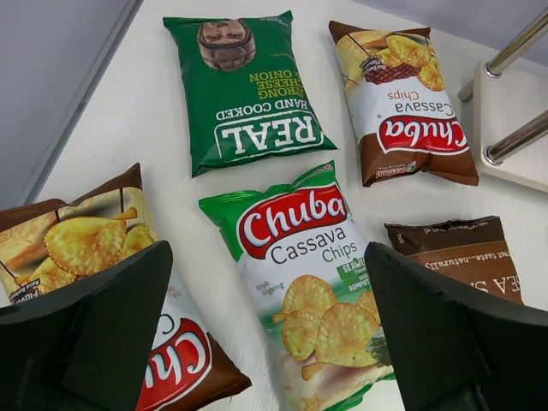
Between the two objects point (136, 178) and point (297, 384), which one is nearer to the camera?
point (297, 384)

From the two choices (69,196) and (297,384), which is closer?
(297,384)

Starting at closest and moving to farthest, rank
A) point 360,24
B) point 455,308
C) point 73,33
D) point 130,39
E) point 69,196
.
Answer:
point 455,308 < point 69,196 < point 73,33 < point 130,39 < point 360,24

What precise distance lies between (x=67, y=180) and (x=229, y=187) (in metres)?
0.199

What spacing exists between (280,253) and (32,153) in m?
0.343

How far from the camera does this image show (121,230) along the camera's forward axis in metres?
0.326

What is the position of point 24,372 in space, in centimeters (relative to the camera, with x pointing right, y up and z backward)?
(-4.7, -3.1, -6.2)

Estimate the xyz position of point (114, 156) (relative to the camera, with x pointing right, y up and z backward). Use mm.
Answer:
(-208, 68, -428)

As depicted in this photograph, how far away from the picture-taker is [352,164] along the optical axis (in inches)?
19.09

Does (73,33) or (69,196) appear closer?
(69,196)

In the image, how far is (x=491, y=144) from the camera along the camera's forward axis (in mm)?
460

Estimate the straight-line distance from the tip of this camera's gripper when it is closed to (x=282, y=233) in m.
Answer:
0.203

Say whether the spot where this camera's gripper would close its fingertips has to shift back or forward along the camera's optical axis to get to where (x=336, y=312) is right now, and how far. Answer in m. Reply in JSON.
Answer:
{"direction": "forward", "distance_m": 0.181}

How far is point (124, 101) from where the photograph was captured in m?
0.457

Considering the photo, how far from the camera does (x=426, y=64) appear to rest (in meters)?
0.473

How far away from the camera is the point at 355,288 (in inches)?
13.50

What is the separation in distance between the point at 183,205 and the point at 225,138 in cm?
10.0

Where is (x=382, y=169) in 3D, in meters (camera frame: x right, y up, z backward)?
(0.139, 0.050, -0.432)

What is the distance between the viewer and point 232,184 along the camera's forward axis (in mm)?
442

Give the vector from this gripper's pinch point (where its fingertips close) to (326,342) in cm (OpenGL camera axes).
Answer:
(5.2, -11.0, -17.2)

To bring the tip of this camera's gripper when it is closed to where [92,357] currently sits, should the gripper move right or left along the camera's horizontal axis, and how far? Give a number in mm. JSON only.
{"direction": "left", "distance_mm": 45}

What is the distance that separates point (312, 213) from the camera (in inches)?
14.33

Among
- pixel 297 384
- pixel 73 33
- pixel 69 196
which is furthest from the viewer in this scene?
pixel 73 33

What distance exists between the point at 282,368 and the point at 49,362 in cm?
29.9

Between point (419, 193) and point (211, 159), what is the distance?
0.301 metres

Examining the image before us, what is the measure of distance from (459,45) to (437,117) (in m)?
0.281

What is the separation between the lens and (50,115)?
435 millimetres
